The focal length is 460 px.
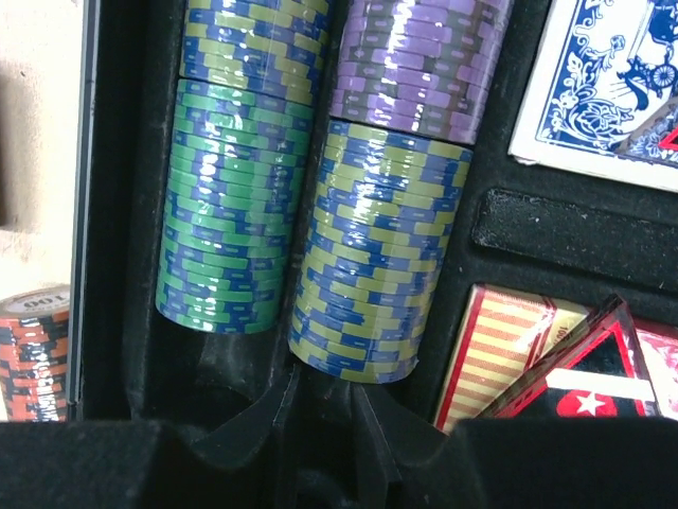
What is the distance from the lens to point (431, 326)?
0.451 feet

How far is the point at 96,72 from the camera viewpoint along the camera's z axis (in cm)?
11.8

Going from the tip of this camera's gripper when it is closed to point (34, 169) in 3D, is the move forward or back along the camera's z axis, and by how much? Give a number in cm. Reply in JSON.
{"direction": "forward", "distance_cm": 4.4}

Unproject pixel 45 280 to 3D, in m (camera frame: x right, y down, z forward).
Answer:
(-0.131, 0.011, 0.201)

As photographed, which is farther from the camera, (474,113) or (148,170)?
(148,170)

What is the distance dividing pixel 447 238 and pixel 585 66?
0.177 ft

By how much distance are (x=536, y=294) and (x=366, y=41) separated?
0.272 ft

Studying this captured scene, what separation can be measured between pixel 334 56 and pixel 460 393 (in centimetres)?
10.4

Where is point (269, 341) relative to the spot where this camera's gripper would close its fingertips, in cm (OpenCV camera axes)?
(-1.9, -0.8, 1.0)

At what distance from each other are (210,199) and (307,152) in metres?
0.031

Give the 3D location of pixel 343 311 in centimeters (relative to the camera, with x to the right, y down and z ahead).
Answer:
(0.1, 1.5, 12.2)

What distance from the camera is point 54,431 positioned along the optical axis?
33 mm

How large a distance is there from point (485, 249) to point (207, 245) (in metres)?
0.081

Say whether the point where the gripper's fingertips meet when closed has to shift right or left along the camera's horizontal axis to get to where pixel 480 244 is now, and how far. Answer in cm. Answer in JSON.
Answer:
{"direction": "right", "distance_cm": 4.9}

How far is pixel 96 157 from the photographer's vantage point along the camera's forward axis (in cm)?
12.5

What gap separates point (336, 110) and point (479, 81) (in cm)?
3.6

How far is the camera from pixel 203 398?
6.61 inches

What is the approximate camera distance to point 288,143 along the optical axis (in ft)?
0.413

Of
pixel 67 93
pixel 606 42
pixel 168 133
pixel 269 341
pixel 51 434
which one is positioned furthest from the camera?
pixel 67 93

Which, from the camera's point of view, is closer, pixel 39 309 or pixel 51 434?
pixel 51 434

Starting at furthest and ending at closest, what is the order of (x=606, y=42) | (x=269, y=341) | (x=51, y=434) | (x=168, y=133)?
(x=269, y=341), (x=168, y=133), (x=606, y=42), (x=51, y=434)

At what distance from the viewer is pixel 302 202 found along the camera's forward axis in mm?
140

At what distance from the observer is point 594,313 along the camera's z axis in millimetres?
124

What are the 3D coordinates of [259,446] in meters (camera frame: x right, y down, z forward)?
(-0.014, 0.034, 0.080)

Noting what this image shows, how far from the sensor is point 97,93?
0.395 feet

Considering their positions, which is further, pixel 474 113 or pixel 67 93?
pixel 67 93

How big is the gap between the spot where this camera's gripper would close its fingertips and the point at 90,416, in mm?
79
